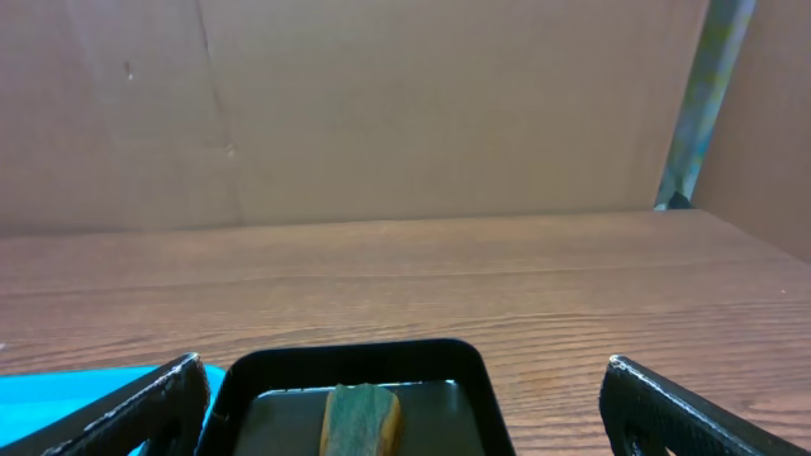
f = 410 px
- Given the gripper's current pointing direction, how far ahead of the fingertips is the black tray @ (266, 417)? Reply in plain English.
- The along-axis distance from the fingertips to the black tray @ (266, 417) works out to 14.3 cm.
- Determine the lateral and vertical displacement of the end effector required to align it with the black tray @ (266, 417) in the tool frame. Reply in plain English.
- To line the gripper up with the black tray @ (266, 417), it should move 10.0 cm left and 18.2 cm down.
